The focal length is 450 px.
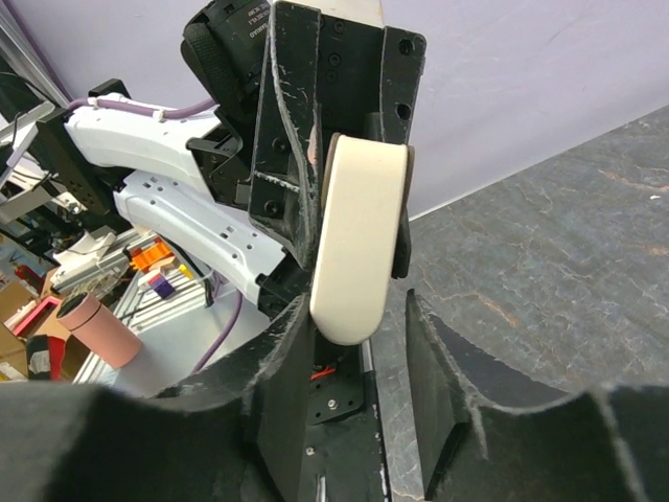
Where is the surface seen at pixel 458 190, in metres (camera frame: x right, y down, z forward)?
(0.222, -0.107, 0.794)

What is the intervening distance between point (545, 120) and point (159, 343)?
0.763 m

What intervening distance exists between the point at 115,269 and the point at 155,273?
36.1cm

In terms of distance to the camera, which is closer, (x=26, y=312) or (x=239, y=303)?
(x=239, y=303)

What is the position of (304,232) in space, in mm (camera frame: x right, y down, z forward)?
(-10, -6, 162)

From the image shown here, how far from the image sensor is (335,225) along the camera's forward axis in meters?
0.130

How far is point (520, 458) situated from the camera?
50 mm

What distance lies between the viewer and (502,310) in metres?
0.495

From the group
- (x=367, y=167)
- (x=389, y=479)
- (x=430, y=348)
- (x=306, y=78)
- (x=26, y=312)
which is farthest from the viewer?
(x=26, y=312)

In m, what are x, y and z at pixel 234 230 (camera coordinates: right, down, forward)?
(-0.107, -0.022, 0.499)

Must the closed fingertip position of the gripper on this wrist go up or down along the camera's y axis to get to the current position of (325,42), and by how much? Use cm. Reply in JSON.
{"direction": "up", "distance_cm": 11.5}

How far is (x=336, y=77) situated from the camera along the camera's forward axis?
216 mm

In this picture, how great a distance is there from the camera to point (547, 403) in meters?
0.065

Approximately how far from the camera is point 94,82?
68.3 centimetres

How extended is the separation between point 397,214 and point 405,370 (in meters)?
0.401

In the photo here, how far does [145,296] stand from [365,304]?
98.2 centimetres

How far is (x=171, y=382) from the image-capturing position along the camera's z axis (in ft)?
2.301

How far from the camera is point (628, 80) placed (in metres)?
0.692

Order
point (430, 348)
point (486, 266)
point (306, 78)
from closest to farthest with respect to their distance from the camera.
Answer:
point (430, 348), point (306, 78), point (486, 266)

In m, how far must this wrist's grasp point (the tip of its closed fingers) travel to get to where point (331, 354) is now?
0.405

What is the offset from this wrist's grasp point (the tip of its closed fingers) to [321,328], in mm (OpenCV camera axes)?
(-12, 5, -19)

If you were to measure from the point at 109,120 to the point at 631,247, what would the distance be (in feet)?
1.795

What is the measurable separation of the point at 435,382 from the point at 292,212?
12.7 centimetres

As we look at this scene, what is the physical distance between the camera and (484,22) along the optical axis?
25.43 inches

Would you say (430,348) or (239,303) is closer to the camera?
(430,348)

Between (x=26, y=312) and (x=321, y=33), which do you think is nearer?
(x=321, y=33)

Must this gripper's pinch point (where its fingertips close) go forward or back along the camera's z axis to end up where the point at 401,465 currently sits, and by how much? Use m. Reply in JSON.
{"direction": "forward", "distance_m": 0.264}
